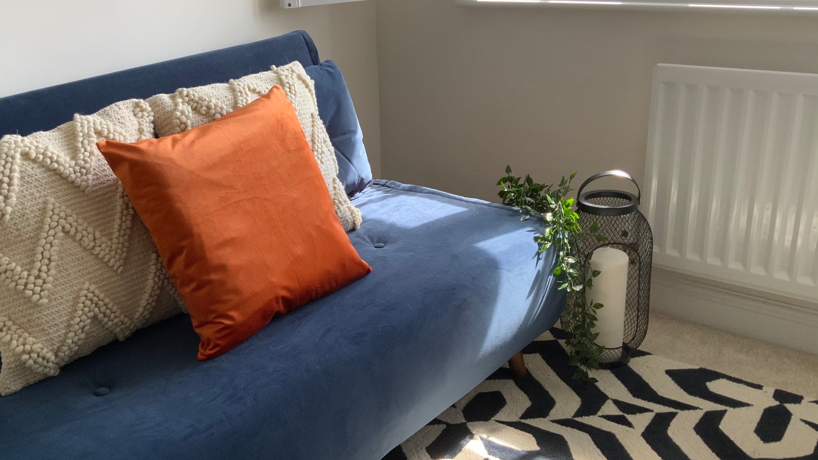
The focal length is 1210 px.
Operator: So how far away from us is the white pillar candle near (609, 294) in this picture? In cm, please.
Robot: Estimated at 293.3cm.
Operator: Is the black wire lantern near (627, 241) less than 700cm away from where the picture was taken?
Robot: Yes
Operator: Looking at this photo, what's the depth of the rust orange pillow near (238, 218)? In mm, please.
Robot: About 2502mm.
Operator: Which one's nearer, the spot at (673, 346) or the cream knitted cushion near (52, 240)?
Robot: Should be the cream knitted cushion near (52, 240).
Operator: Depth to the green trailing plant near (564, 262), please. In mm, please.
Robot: About 2861mm.
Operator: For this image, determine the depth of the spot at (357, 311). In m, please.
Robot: I'd say 2.550m.
